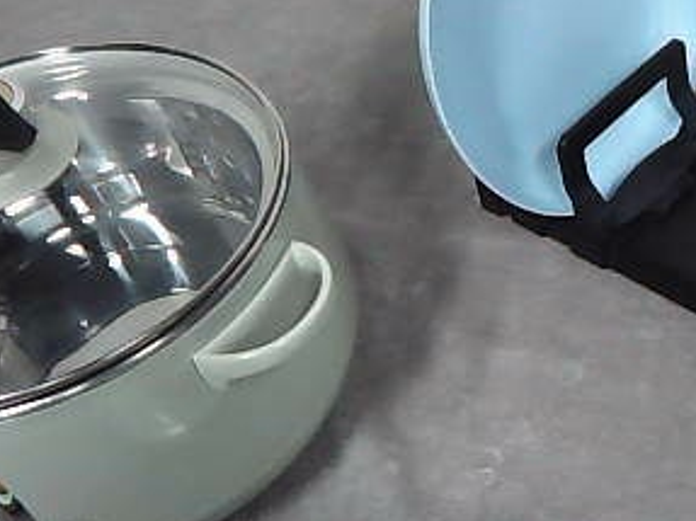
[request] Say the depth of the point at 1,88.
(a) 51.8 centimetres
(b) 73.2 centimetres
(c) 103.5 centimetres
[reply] a
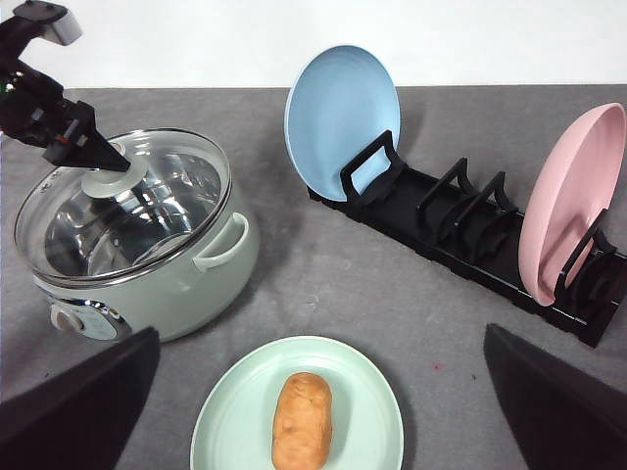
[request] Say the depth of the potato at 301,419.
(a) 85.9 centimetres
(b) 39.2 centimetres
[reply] b
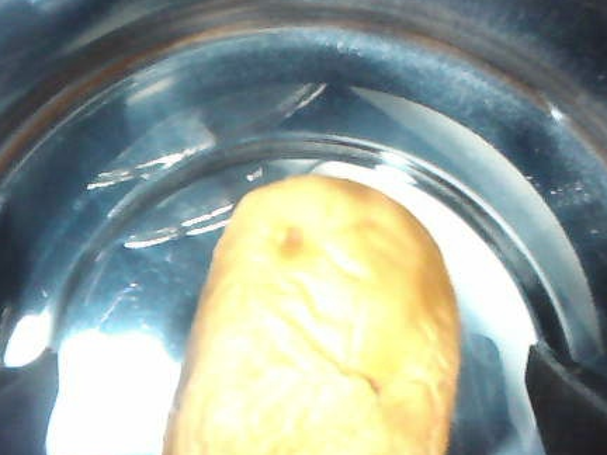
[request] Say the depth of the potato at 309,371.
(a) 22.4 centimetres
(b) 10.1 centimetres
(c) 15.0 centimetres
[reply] b
